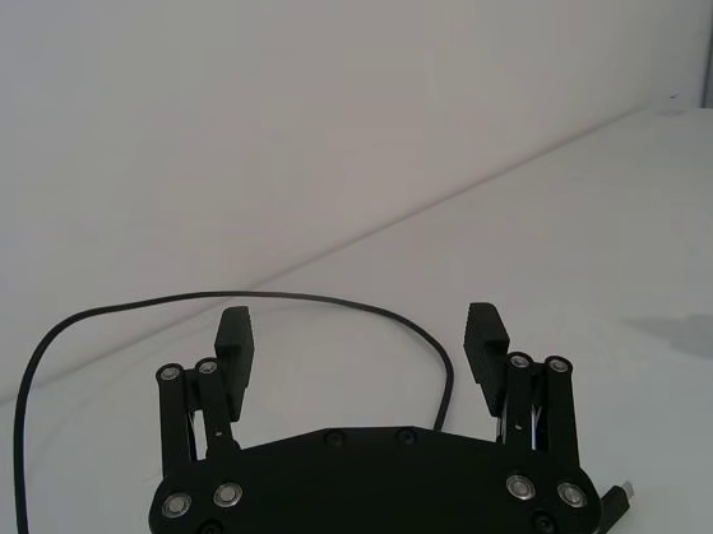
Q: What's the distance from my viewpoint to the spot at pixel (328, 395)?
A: About 14.3 inches.
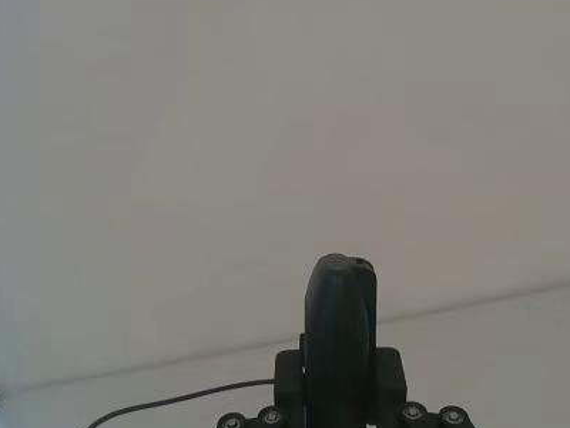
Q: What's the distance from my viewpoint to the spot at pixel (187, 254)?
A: About 25.4 inches.
